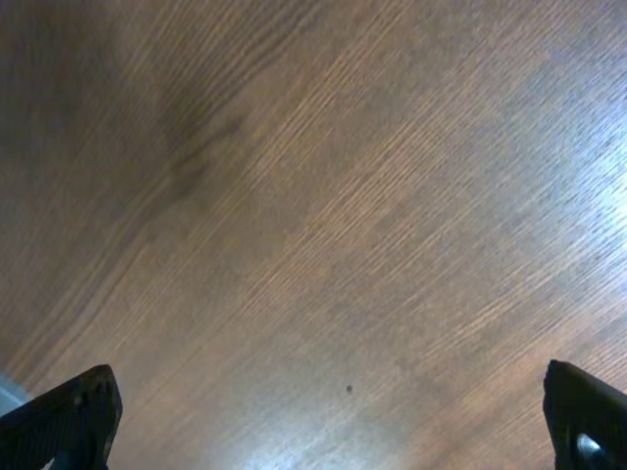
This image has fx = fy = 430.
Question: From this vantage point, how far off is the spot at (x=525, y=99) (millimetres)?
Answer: 211mm

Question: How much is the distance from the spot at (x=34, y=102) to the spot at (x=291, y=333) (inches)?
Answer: 8.7in

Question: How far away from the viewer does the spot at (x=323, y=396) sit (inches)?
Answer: 11.5in

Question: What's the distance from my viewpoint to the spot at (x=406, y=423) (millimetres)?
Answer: 286mm

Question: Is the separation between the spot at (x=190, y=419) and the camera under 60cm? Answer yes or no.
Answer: Yes

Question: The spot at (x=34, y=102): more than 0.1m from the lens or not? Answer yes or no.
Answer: Yes

